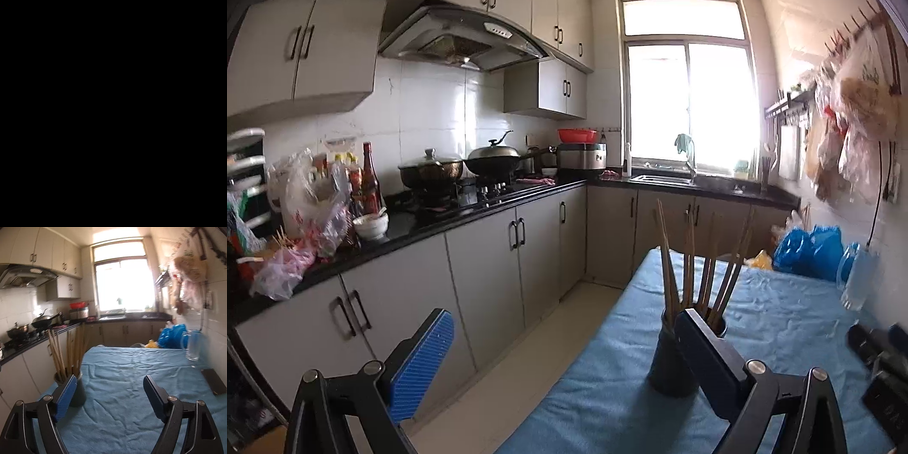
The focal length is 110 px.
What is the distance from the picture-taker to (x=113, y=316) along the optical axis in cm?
198.3

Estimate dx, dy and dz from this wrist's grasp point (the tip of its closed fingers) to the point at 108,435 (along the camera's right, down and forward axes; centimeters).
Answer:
(-0.6, 17.1, 4.8)

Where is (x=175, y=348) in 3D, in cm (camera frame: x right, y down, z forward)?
(48.8, 5.5, 73.8)

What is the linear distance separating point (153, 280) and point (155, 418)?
6.922ft

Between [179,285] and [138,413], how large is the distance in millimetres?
1053

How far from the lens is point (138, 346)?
95.9cm

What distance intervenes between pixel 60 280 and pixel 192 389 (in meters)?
2.01

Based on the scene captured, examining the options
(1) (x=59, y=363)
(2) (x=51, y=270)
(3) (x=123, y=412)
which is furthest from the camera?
(2) (x=51, y=270)

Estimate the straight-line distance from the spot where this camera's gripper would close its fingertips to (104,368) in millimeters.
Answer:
349

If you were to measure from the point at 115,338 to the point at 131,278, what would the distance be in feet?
4.17

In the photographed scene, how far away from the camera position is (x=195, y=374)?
0.34 m

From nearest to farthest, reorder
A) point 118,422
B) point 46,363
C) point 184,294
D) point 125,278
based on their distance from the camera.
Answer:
1. point 118,422
2. point 184,294
3. point 46,363
4. point 125,278

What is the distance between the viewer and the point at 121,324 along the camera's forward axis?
157.5cm

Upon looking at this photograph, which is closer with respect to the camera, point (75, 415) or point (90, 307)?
point (75, 415)

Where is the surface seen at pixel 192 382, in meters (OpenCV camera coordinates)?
(0.305, 0.153, 0.303)

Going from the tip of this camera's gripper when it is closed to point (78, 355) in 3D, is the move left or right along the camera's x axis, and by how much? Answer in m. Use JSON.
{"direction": "left", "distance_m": 0.097}

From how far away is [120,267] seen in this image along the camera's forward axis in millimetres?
1852

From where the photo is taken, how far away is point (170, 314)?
1.47 metres

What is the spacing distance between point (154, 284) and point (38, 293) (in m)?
2.03

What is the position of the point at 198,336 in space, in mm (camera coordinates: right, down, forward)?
(429, -31, 413)

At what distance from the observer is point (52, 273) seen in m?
1.05

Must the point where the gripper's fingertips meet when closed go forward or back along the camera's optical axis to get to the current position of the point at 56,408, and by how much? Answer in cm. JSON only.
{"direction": "back", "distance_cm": 6.4}

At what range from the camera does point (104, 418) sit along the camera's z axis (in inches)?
8.78

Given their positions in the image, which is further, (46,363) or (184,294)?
(46,363)

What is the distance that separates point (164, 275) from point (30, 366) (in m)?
1.87

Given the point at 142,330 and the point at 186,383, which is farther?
the point at 142,330

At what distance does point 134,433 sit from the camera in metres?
0.18
